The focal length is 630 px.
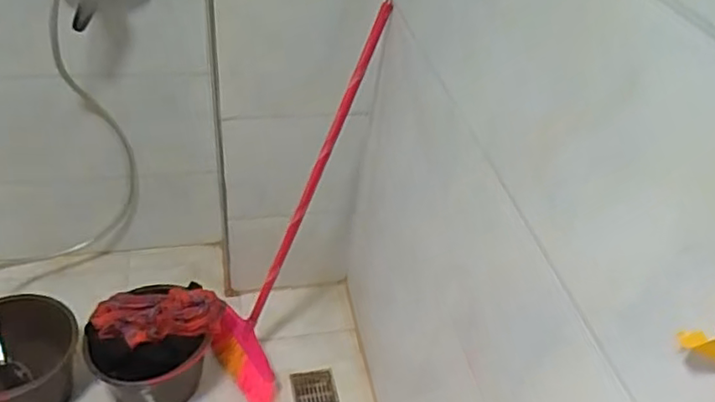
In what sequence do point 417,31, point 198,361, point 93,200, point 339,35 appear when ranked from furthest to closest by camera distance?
point 93,200 > point 339,35 > point 198,361 > point 417,31

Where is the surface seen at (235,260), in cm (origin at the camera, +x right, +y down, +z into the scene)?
(-32.4, 15.7, 168.1)

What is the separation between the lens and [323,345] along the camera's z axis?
1.628 meters

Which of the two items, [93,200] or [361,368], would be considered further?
[93,200]

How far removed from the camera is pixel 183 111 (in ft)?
5.521

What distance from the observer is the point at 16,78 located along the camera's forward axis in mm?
1502

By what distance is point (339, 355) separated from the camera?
1.614 metres

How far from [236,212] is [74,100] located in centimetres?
48.2

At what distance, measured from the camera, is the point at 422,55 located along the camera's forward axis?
1220mm

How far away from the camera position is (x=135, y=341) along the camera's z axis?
135.4 cm

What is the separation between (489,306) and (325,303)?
582 mm

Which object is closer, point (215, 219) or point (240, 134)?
point (240, 134)

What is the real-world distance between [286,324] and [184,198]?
0.470 m

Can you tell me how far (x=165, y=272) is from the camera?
182.4cm

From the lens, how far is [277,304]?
5.712 feet

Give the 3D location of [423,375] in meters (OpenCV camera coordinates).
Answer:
(0.149, 0.392, 1.409)

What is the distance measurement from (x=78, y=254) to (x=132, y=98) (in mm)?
488

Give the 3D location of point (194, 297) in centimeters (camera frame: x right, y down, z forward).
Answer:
(-36.6, 21.8, 142.7)

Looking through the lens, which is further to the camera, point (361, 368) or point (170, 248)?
point (170, 248)

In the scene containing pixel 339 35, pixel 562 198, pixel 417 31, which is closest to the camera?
pixel 562 198

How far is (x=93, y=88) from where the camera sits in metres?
1.582

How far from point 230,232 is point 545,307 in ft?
2.669

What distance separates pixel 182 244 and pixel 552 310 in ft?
3.604
